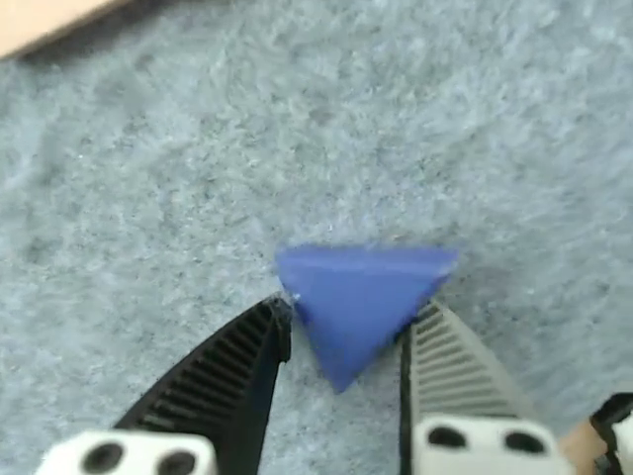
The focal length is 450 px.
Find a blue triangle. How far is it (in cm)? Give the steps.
Position in the image: (358, 298)
Endpoints: (318, 245), (403, 328)
Span in the image = sqrt((403 - 318)**2 + (328 - 245)**2) = 119 px
True span ~ 2.9 cm
Distance = focal length * true span / span in the image = 450 * 2.9 / 119 = 11.0 cm
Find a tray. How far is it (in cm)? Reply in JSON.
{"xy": [45, 22], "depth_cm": 8.3}
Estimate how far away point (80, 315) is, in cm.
12.2
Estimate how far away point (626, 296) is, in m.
0.123
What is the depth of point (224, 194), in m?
0.108
